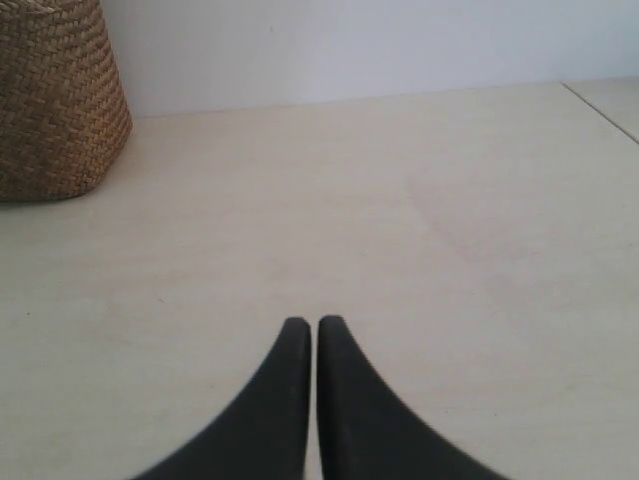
depth of the surface at [586, 196] ... 0.471 m
depth of the surface at [168, 273] ... 0.417 m
depth of the surface at [560, 303] ... 0.361 m
depth of the surface at [16, 156] ... 0.484 m
